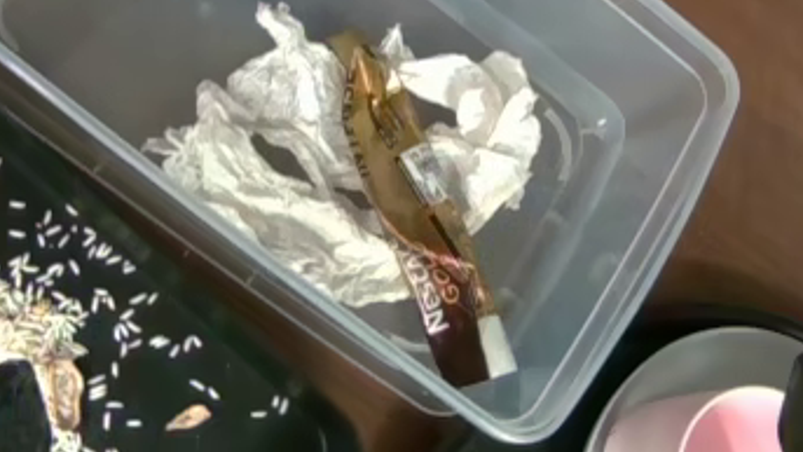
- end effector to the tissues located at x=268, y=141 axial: 24.6 centimeters.
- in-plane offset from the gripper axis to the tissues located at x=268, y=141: Left: 7.1 centimeters, then down: 8.9 centimeters.
